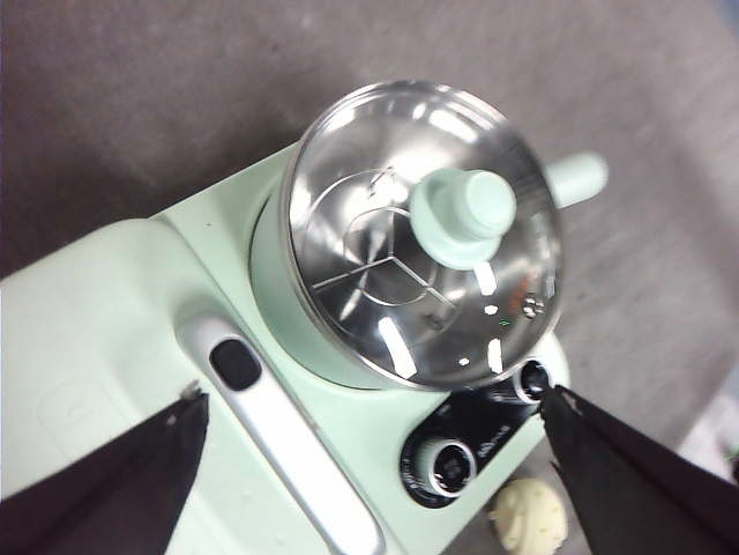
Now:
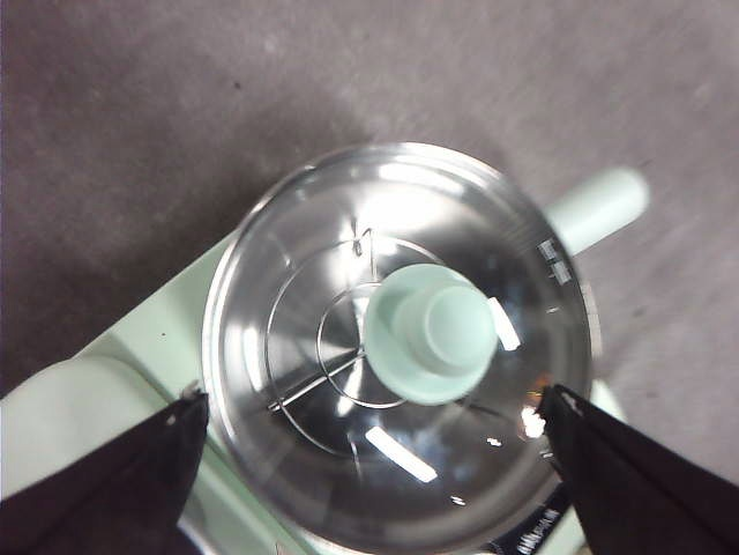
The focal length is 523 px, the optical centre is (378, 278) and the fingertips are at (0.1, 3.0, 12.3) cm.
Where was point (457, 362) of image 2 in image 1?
[484, 227]
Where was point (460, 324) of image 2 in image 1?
[488, 201]
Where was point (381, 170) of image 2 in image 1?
[416, 109]
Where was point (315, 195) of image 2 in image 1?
[364, 119]
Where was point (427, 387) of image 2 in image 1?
[454, 254]
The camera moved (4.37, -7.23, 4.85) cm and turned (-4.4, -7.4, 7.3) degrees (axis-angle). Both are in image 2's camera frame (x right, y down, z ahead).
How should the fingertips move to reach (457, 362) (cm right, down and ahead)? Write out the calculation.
Same point in image 1: (484, 227)
Lens distortion: small
With the camera's turn undone = (484, 227) rotated by (4.4, 7.4, -7.3) degrees = (548, 165)
Shift in y = 165 − 362 = -197 px
Pixels from centre = 165 − 278 = -113 px
Depth = (focal length × move down − pixels from centre × move ahead) / shift = (523 × (-7.23) − (-113) × 4.85) / (-197) = (-3781.29 − (-548.05)) / (-197) = -3233.24 / (-197) = 16.4 cm
Right of the camera = (x − centre x) × depth / focal length = (457 − 378) × 16.4 / 523 = 2.5 cm
Down from the camera = (y − centre y) × depth / focal length = (362 − 278) × 16.4 / 523 = 2.6 cm
From the fingertips = (right, down, depth) − fingertips = (2.5, 2.6, 16.4) − (0.1, 3.0, 12.3) = (2.4, -0.4, 4.1) cm
Between the fingers? no
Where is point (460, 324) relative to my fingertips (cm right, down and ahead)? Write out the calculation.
Same point in image 1: (488, 201)
Lens distortion: small
With the camera's turn undone = (488, 201) rotated by (4.4, 7.4, -7.3) degrees = (549, 137)
Shift in y = 137 − 324 = -187 px
Pixels from centre = 137 − 278 = -141 px
Depth = (focal length × move down − pixels from centre × move ahead) / shift = (523 × (-7.23) − (-141) × 4.85) / (-187) = (-3781.29 − (-683.85)) / (-187) = -3097.44 / (-187) = 16.6 cm
Right of the camera = (x − centre x) × depth / focal length = (460 − 378) × 16.6 / 523 = 2.6 cm
Down from the camera = (y − centre y) × depth / focal length = (324 − 278) × 16.6 / 523 = 1.5 cm
From the fingertips = (right, down, depth) − fingertips = (2.6, 1.5, 16.6) − (0.1, 3.0, 12.3) = (2.5, -1.5, 4.3) cm
Between the fingers? no
